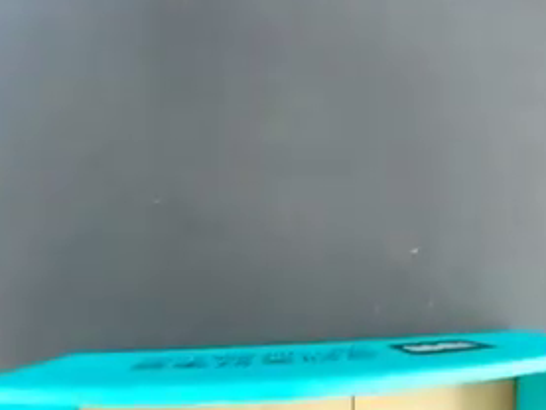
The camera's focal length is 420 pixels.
Operator: What is the range offset of the spot at x=24, y=274 behind the spot at x=196, y=379?
[A] 13.0 centimeters
[B] 6.8 centimeters
Robot: [A]
Operator: At what distance from the camera does the spot at x=458, y=357 appear?
[A] 18.2 centimeters
[B] 9.5 centimeters
[C] 34.9 centimeters
Robot: [A]
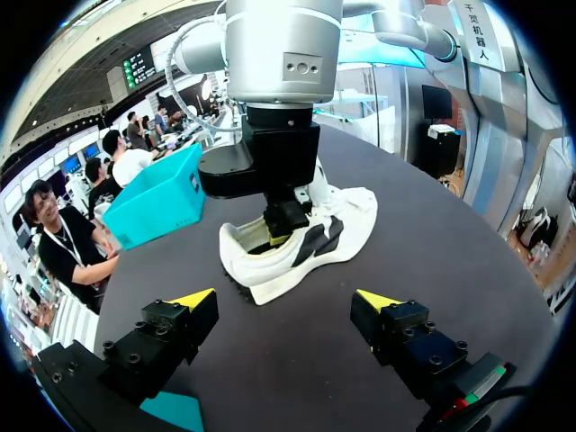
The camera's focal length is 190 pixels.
Operator: What is the range offset of the spot at x=204, y=265 behind the shoe at x=337, y=229?
[A] 7.1 centimeters
[B] 3.5 centimeters
Robot: [A]
Operator: At what distance from the camera does the spot at x=241, y=268 appear?
[A] 23.0 centimeters
[B] 7.0 centimeters
[C] 10.4 centimeters
[D] 15.5 centimeters
Robot: [A]
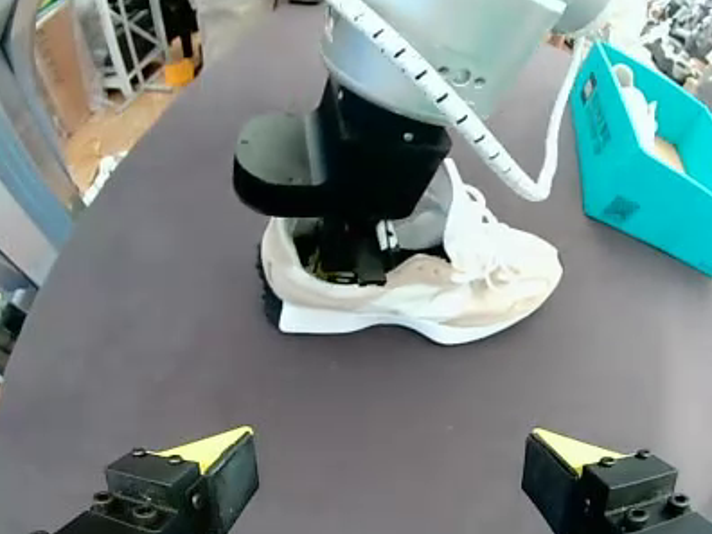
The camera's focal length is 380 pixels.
Operator: At what distance from the camera does the teal box at x=657, y=189 appear?
[A] 18.8 centimeters
[B] 36.4 centimeters
Robot: [B]
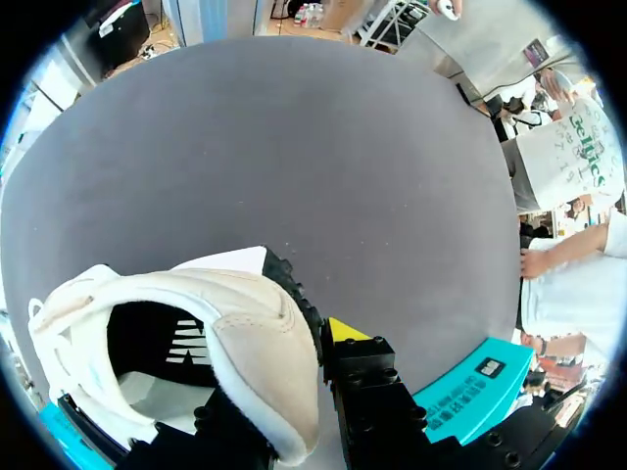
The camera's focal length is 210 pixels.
Operator: At what distance from the camera does the spot at x=367, y=241 appear?
[A] 48.9 centimeters
[B] 23.4 centimeters
[C] 102.0 centimeters
Robot: [B]
